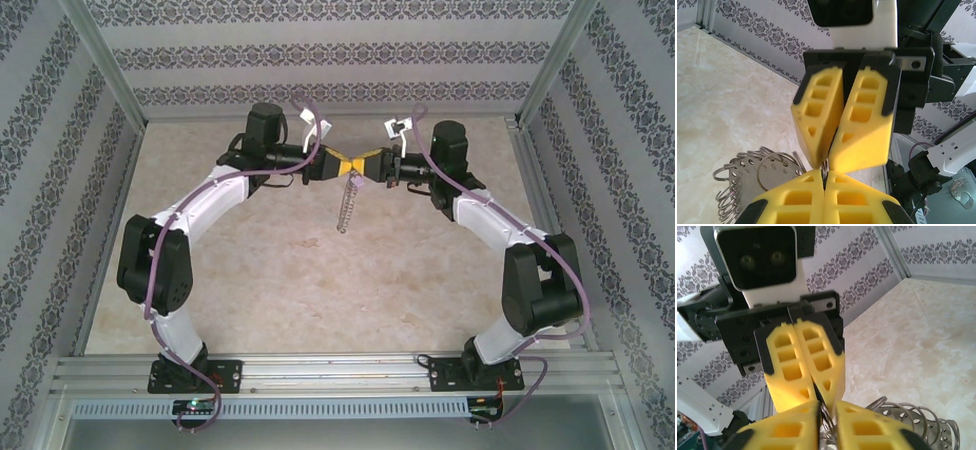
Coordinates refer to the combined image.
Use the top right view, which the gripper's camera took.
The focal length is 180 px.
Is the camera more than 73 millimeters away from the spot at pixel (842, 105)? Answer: Yes
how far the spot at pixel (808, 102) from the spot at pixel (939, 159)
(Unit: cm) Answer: 44.0
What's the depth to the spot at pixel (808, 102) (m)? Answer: 0.110
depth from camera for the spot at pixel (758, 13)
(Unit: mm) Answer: 599
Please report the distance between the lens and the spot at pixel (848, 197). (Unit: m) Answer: 0.072
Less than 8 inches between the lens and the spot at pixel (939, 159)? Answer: No
